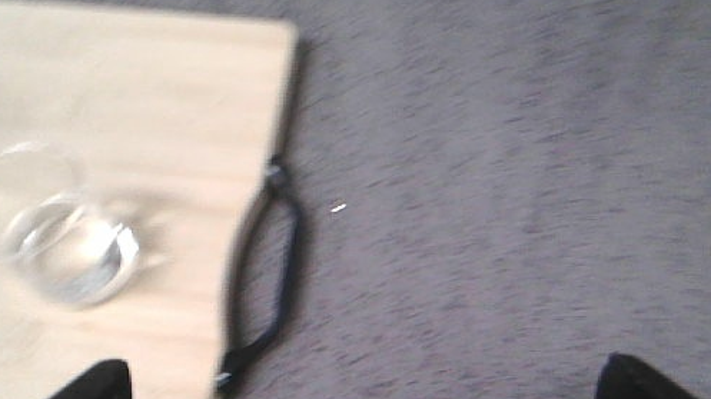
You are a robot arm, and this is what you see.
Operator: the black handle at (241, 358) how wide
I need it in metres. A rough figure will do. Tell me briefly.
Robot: Just about 0.03m.
